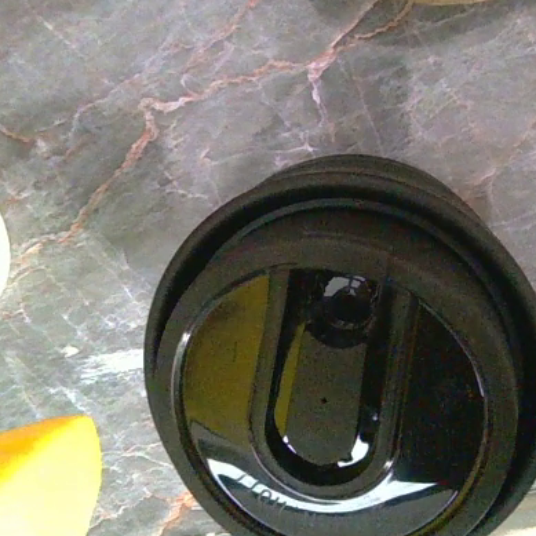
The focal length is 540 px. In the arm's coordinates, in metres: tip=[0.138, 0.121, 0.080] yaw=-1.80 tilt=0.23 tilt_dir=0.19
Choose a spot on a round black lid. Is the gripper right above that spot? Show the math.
Round black lid: at (352, 358)
Where the gripper would land: (332, 406)
Gap right in the picture ≈ 0.004 m
Gap up in the picture ≈ 0.010 m
Picture right, in the arm's axes = (cos(yaw), sin(yaw)) = (cos(-1.80), sin(-1.80)) = (-0.227, -0.974)
Picture up, in the arm's axes = (-sin(yaw), cos(yaw)) = (0.974, -0.227)
Move = gap right × picture right + gap up × picture up = 0.004 × (-0.227, -0.974) + 0.010 × (0.974, -0.227) = (0.009, -0.006) m
New position = tip + move = (0.138, 0.121) + (0.009, -0.006) = (0.147, 0.115) m
Length of the move = √(0.009² + (-0.006)²) = 0.011 m
Lined up (within 0.02 m)? 0.011 < 0.02, so yes
